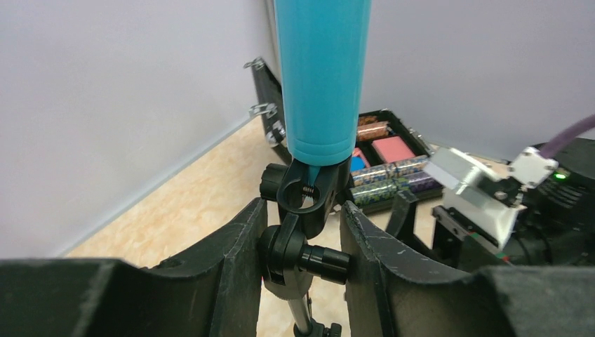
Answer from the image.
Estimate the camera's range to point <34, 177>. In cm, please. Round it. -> That's 53 centimetres.
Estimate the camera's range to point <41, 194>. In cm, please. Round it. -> That's 55 centimetres.
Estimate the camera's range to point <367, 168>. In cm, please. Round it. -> That's 60 centimetres.
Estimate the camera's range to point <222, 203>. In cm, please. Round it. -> That's 63 centimetres.
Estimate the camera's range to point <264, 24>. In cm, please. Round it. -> That's 84 centimetres.
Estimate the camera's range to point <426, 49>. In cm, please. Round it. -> That's 65 centimetres.
